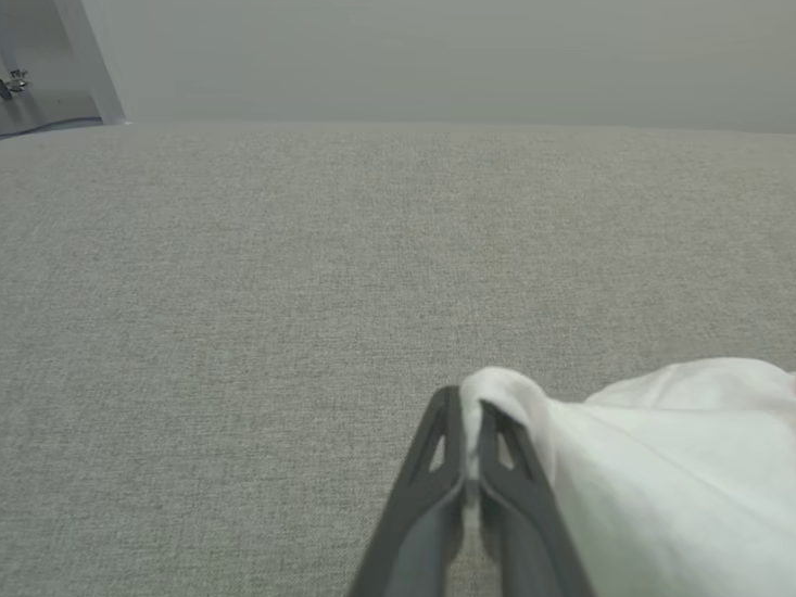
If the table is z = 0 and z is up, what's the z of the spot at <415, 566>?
Its height is 10.3 cm.

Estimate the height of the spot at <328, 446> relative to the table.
It's 0.0 cm up.

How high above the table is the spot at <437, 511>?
It's 10.0 cm up.

